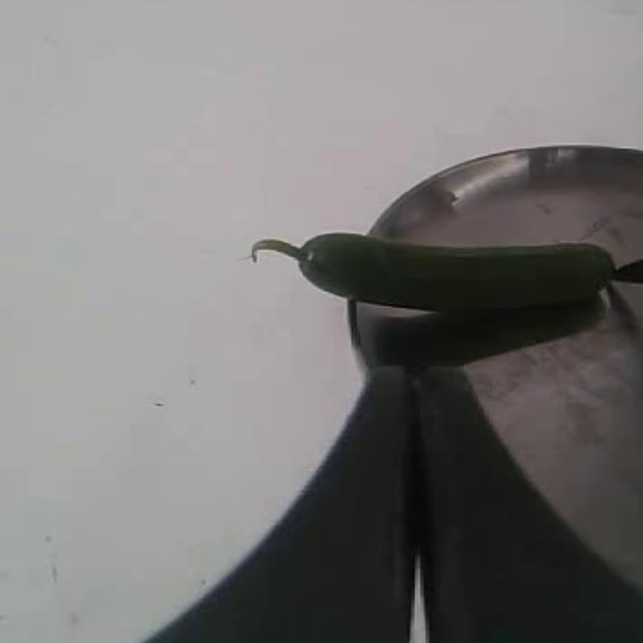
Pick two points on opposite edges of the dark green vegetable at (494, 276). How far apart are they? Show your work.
Physical span ≈ 13.6 cm
Edges: (300, 268), (608, 281)
Span in the image = √((608 - 300)² + (281 - 268)²) = 308 px
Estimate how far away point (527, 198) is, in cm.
44.8
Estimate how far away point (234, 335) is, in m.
0.358
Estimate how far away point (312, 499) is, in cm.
8.4
